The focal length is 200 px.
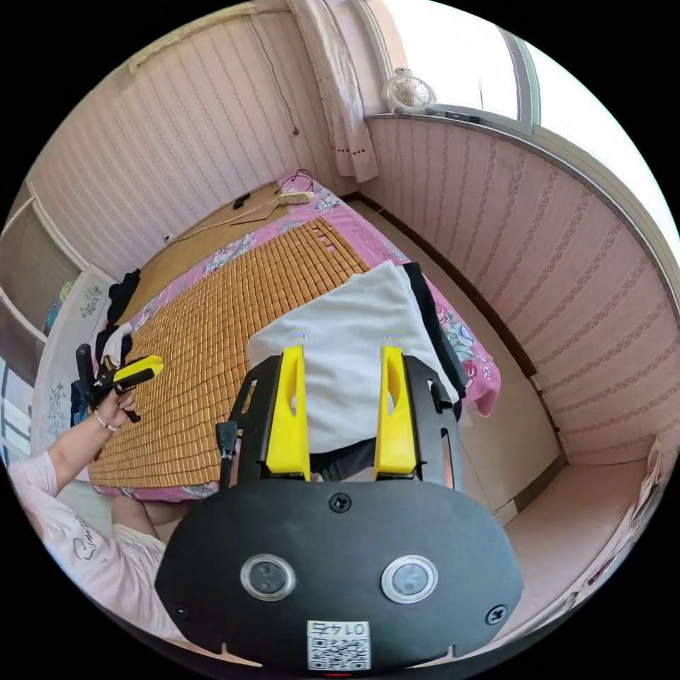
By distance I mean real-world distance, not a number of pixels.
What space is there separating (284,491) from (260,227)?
1.135 metres

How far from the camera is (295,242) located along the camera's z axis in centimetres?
71.9

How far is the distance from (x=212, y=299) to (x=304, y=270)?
0.398 meters

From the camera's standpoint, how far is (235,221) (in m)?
1.008

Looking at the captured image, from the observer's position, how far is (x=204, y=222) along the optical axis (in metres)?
1.194

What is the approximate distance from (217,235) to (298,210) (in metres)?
0.572

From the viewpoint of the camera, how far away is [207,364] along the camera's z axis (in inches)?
21.06

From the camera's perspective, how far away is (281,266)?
2.168 feet

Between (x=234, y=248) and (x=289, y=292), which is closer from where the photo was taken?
(x=289, y=292)

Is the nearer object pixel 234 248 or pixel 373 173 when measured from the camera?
pixel 234 248

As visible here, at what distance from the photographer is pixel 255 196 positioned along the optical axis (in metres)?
1.164

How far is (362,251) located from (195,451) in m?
0.800

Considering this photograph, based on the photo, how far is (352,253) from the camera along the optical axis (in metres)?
0.616

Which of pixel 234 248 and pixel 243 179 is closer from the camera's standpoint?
pixel 234 248

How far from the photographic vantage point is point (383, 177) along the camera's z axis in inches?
47.12

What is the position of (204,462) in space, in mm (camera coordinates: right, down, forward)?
(-367, 306, 399)

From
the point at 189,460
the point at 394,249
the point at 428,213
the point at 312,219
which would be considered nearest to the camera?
the point at 189,460

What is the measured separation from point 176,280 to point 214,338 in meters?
0.688

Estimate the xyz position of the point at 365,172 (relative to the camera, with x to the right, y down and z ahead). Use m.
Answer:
(0.189, -1.377, 1.201)

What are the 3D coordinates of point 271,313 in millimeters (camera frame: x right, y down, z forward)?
(-210, -100, 564)

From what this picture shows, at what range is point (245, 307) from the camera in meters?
0.605

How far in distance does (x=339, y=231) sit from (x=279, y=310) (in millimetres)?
407

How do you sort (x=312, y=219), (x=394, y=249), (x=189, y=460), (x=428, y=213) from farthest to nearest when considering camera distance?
1. (x=428, y=213)
2. (x=312, y=219)
3. (x=394, y=249)
4. (x=189, y=460)
